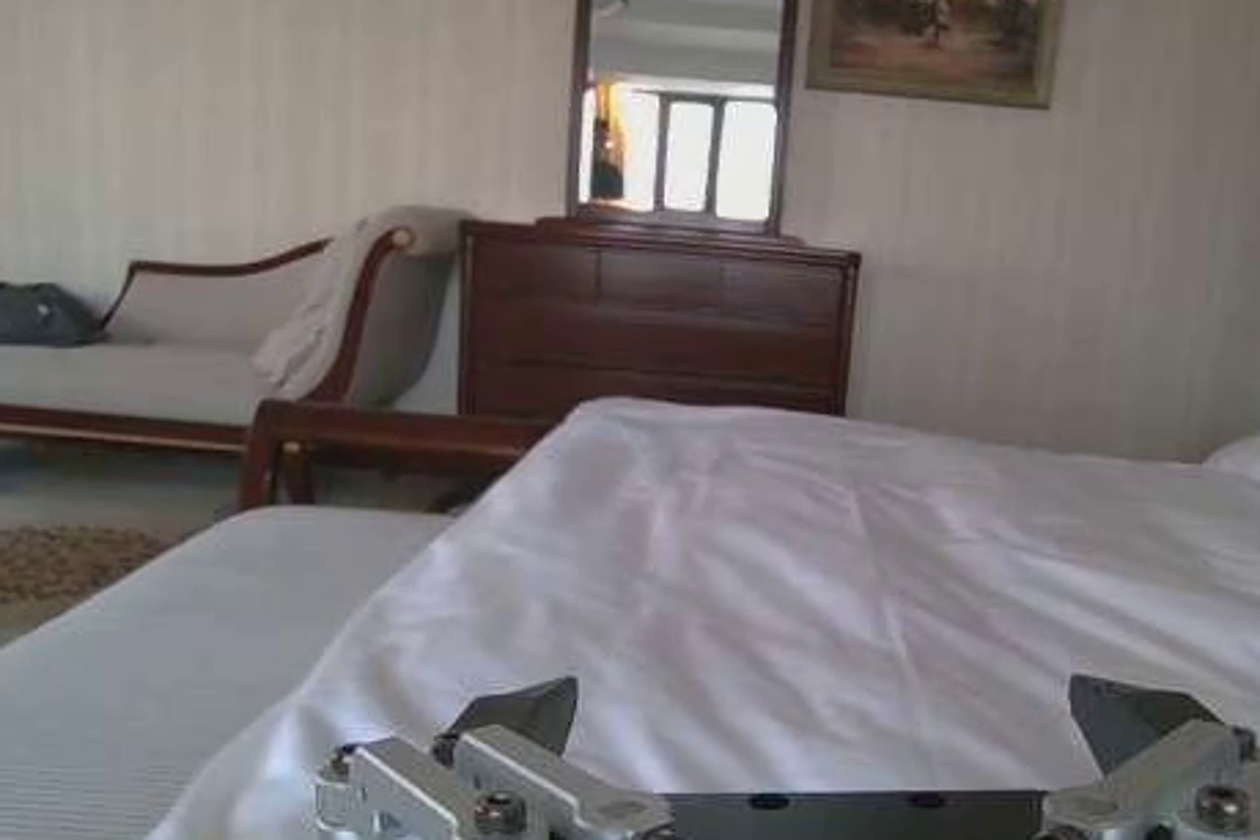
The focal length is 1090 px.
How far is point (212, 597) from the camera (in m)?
1.267
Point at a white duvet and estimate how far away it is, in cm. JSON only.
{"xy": [791, 602], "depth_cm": 89.8}
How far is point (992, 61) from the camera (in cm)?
347.8
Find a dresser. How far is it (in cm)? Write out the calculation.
Position in the image: (583, 311)
Opposite edges: (462, 319), (852, 319)
Apparent span = 852 − 462 = 390 px
Real span ≈ 113.5 cm
Distance = focal length × real span / apparent span = 1090 × 113.5 / 390 = 317.2 cm
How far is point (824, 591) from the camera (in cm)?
92.6
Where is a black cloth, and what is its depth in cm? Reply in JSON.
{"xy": [4, 314], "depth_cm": 327.0}
